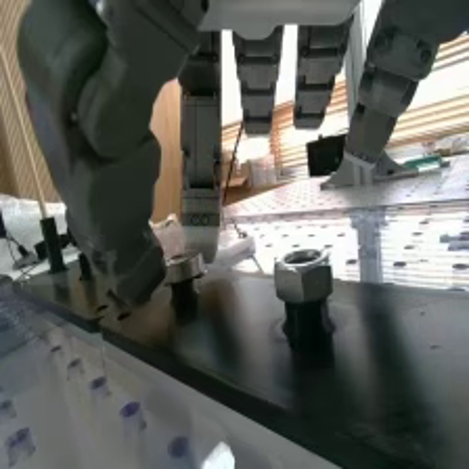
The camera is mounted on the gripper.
Would a 2.9 centimetres slot accommodate the large nut @ [304, 275] widthwise? Yes
What is the distance between the camera and the large nut @ [304, 275]? No need to be exact. Write numbers in words. Nine centimetres
